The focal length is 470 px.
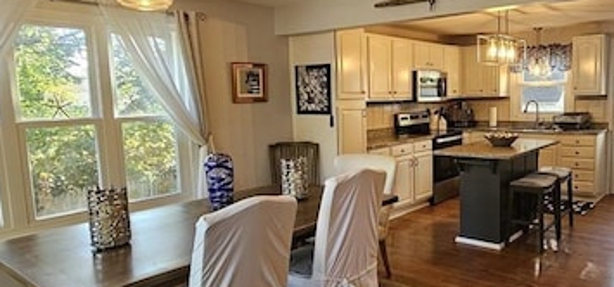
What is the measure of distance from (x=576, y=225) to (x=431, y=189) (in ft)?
5.67

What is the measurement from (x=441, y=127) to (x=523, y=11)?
2046 mm

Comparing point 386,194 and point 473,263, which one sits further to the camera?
point 473,263

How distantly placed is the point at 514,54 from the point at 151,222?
3506mm

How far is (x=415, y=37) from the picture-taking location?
20.2 feet

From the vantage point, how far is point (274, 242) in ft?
6.36

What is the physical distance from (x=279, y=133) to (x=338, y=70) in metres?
0.89

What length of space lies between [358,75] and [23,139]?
282cm

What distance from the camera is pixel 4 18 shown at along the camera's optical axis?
318 cm

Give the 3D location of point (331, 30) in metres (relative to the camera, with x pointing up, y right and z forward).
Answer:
(1.03, 0.25, 4.28)

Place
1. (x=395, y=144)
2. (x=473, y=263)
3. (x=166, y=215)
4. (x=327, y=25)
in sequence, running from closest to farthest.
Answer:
1. (x=166, y=215)
2. (x=473, y=263)
3. (x=327, y=25)
4. (x=395, y=144)

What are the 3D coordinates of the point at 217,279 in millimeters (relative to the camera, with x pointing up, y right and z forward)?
(-502, -316, 1784)

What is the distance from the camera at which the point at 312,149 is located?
184 inches

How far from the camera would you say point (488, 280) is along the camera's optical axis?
10.5ft

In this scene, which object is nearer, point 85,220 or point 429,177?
point 85,220

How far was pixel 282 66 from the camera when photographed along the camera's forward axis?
15.7 feet

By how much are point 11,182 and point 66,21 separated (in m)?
1.12

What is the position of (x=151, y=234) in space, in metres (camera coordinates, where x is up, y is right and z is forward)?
(-0.44, -0.73, 2.40)

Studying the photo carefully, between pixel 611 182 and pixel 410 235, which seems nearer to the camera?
pixel 410 235

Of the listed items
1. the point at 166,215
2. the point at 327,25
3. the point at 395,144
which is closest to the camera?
the point at 166,215

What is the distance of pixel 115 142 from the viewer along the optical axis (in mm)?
3761

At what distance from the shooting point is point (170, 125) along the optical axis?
4.07 metres

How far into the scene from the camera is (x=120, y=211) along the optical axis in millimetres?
2243
